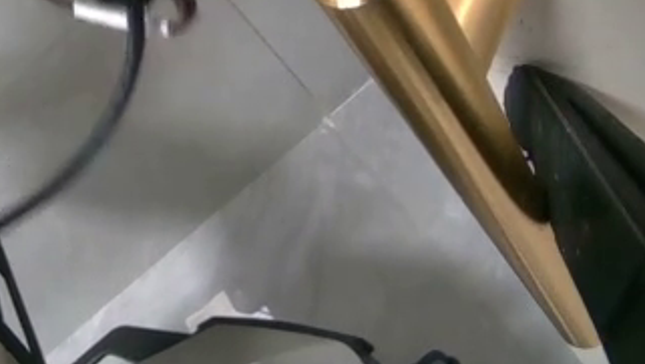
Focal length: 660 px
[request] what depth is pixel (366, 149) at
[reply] 91 cm
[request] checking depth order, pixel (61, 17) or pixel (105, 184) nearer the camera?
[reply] pixel (61, 17)
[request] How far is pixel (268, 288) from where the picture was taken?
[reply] 91 cm
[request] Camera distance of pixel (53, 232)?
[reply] 84 cm
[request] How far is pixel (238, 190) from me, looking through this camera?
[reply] 94 cm
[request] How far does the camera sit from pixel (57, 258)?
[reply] 88 cm
